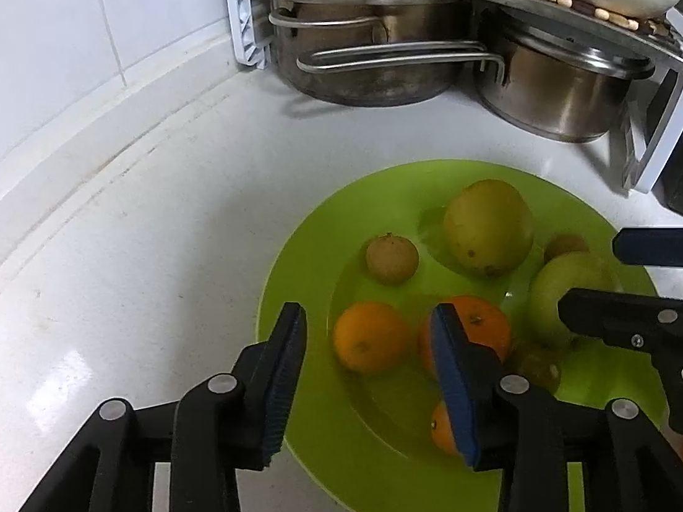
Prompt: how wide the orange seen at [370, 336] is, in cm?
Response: approximately 3.3 centimeters

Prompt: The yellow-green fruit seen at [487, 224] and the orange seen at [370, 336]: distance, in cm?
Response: approximately 7.8 centimeters

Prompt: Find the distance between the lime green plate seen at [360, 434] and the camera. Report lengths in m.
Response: approximately 0.142 meters

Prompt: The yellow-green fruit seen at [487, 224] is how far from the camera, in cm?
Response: approximately 18.0 centimeters

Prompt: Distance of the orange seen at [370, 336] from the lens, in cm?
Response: approximately 15.3 centimeters

